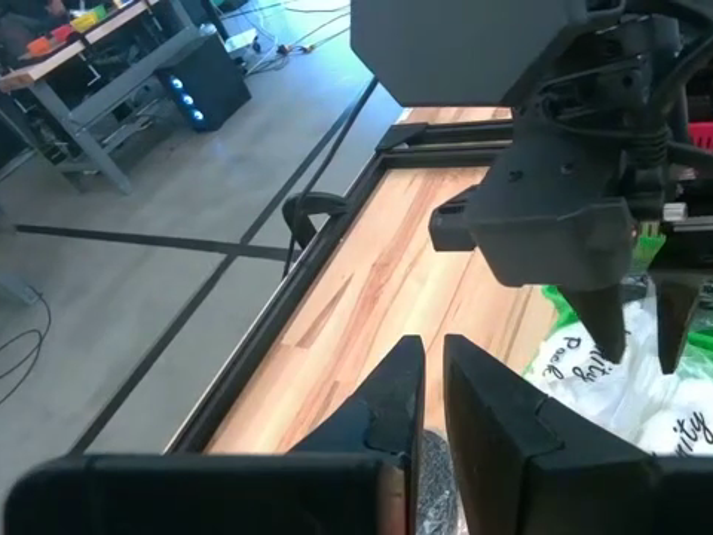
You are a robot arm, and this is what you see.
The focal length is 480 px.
Measured from the camera, is the spot at pixel (128, 413) farther than the spot at pixel (236, 439)? (yes/no) -> Yes.
Measured from the camera, is the spot at pixel (254, 72) farther than the spot at pixel (101, 190)? (yes/no) -> Yes.
Measured from the camera, is the spot at pixel (193, 183) farther than the spot at pixel (538, 416)? (yes/no) -> Yes.
